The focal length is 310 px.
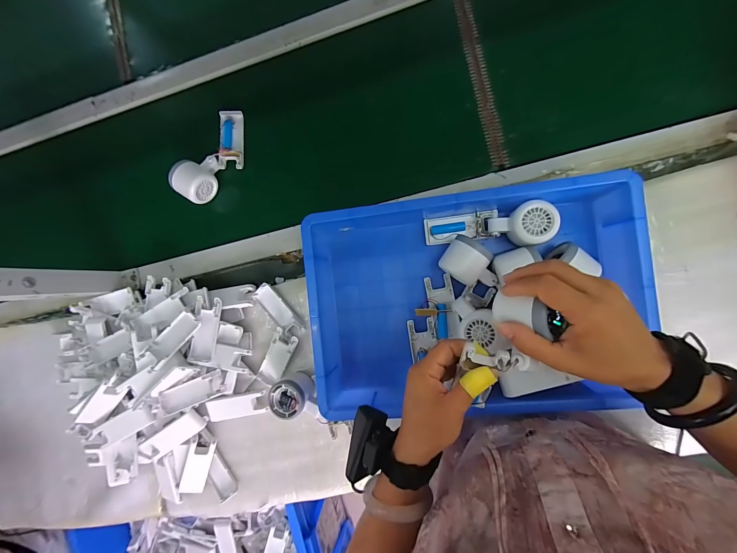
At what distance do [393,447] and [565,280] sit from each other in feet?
0.740

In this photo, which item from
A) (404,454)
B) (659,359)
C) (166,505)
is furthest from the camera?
(166,505)

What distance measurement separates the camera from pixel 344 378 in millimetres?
494

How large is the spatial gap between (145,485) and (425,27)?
964mm

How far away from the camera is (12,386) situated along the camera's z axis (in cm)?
64.0

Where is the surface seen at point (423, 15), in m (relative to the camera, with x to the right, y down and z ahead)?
(0.092, -0.437, 0.521)

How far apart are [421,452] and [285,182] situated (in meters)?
0.504

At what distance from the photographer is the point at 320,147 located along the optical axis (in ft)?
1.935

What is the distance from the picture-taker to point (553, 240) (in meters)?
0.454

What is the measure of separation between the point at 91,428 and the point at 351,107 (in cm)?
70.2

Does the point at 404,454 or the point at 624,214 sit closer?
the point at 404,454

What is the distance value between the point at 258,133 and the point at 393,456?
0.550m

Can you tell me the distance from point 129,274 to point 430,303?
548 mm

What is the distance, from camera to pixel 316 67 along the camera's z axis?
21.44 inches

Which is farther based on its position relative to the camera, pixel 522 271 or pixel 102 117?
pixel 102 117

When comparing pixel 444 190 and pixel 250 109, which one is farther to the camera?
pixel 250 109

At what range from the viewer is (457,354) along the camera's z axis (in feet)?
1.018

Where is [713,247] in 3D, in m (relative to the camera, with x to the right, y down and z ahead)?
(0.459, -0.039, 0.414)

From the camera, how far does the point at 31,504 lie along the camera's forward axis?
23.42 inches

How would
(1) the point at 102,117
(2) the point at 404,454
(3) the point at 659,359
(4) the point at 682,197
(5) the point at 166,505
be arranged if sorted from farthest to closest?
1. (1) the point at 102,117
2. (5) the point at 166,505
3. (4) the point at 682,197
4. (2) the point at 404,454
5. (3) the point at 659,359

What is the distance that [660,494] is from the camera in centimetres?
21.9

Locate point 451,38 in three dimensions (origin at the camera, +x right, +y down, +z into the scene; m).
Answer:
(0.140, -0.404, 0.529)

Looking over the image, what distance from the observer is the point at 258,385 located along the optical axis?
0.526 metres
